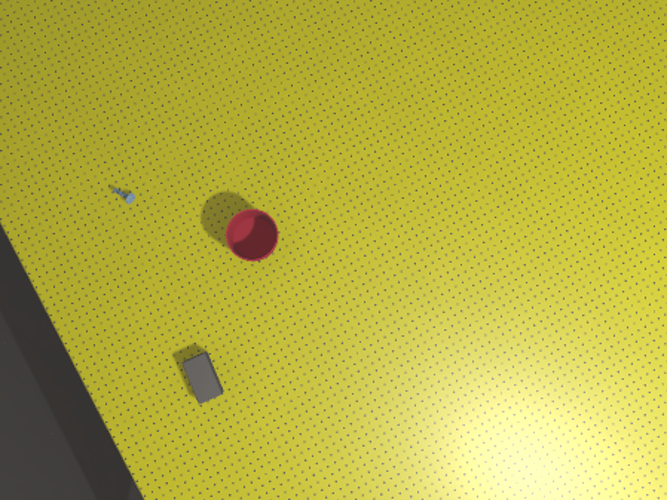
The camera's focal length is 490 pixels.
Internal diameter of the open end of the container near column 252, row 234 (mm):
49
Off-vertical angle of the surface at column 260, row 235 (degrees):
90
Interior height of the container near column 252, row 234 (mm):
33
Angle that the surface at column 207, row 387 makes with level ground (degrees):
0
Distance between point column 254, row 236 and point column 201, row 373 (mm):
151
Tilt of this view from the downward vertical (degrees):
7
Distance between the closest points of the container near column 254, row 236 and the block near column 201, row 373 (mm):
103
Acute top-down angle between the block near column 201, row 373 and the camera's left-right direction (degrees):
66
